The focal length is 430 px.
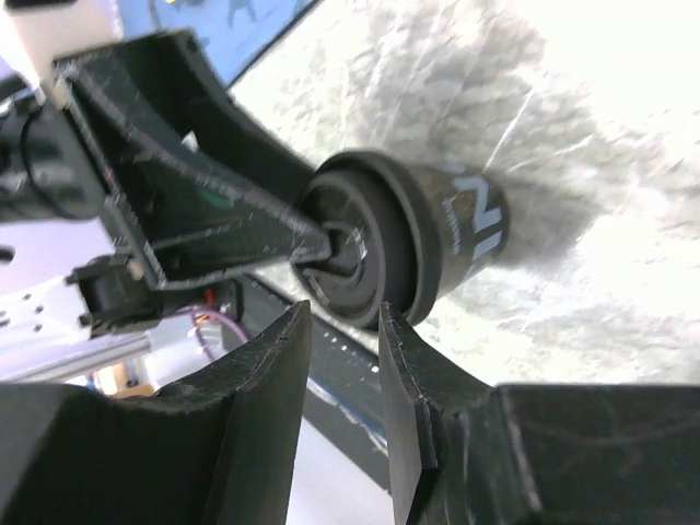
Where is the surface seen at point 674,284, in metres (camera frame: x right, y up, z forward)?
(0.145, -0.011, 0.196)

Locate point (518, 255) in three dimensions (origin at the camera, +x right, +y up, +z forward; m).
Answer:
(0.092, 0.003, 0.247)

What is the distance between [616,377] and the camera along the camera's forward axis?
0.223 metres

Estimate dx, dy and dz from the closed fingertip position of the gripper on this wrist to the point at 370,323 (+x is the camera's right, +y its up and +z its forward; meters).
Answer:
(0.011, -0.010, 0.042)

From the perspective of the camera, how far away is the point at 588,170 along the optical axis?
0.691 feet

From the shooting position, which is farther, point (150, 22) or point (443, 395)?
point (150, 22)

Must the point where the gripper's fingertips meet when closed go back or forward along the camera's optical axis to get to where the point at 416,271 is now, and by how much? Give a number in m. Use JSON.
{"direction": "forward", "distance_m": 0.030}

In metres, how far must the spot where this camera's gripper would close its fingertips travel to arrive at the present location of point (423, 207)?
0.057

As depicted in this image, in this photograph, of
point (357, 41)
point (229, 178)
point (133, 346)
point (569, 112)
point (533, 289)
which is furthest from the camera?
point (133, 346)

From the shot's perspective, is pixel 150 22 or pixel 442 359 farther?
pixel 150 22

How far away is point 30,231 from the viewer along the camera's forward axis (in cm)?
67.1

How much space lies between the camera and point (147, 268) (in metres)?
0.196

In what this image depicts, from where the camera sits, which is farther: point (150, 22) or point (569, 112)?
point (150, 22)

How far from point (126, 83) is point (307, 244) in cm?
9.8

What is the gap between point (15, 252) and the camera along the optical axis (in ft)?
2.177

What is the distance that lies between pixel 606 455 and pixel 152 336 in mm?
889

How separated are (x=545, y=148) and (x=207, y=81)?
178mm

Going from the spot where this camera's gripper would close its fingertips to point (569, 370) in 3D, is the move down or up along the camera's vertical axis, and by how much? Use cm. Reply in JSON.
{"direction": "down", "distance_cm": 4.4}

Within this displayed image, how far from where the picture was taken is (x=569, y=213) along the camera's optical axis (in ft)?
0.729

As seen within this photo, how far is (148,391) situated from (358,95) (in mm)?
761

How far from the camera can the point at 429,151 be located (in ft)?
0.906

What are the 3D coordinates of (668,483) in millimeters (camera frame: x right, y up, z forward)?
(21, -15, 29)

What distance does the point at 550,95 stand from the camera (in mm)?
216

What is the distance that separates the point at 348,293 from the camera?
195 millimetres

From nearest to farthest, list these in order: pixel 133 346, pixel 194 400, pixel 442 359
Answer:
pixel 194 400 < pixel 442 359 < pixel 133 346

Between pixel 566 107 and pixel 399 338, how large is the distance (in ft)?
0.557

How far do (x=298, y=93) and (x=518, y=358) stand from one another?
10.42 inches
